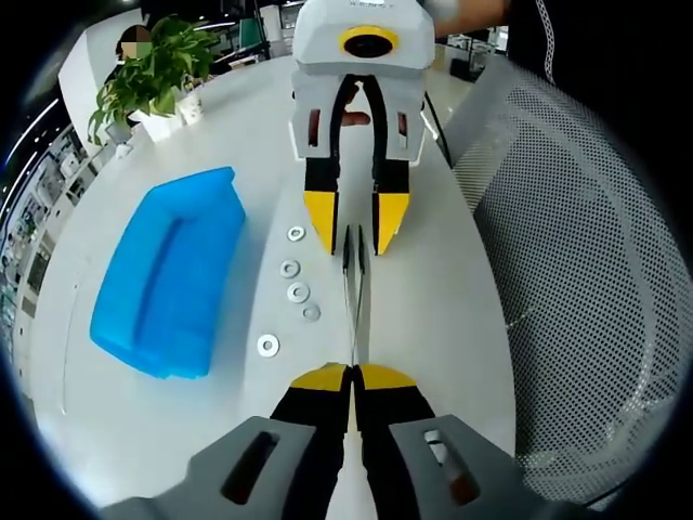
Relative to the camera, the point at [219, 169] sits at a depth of 16.0 centimetres.
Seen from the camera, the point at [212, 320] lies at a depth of 14.2 centimetres.
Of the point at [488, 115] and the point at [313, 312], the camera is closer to the point at [313, 312].
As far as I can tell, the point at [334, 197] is 14.1 centimetres from the camera.
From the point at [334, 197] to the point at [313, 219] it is 2.0 centimetres.
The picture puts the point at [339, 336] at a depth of 14.2 centimetres.
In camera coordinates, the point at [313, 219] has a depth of 14.7 centimetres.
